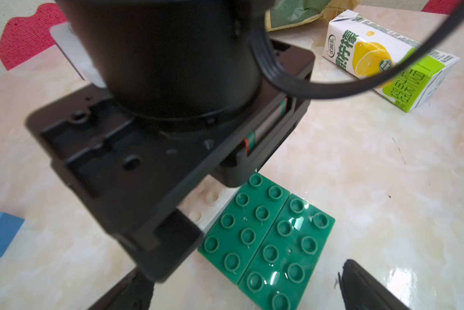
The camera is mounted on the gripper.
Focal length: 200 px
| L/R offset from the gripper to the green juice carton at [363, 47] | Right by 12.6 centimetres |
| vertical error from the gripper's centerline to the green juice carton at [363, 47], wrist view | Up by 9.0 centimetres |
